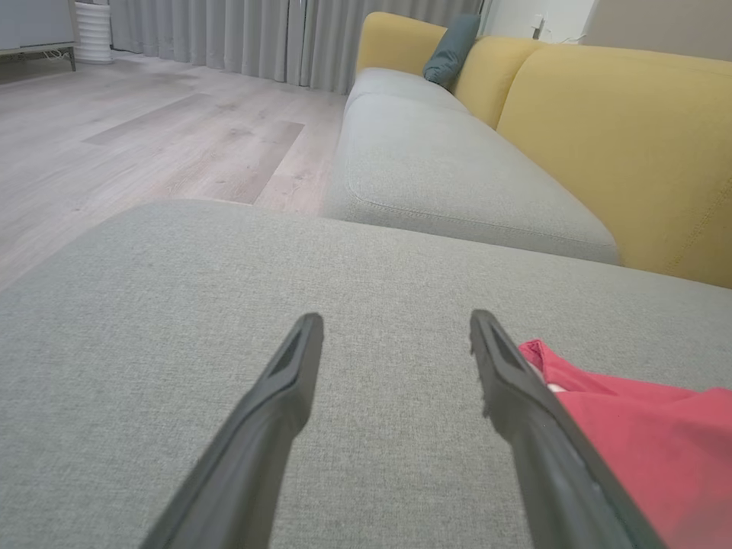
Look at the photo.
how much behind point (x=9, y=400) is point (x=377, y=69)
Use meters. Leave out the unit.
2.188
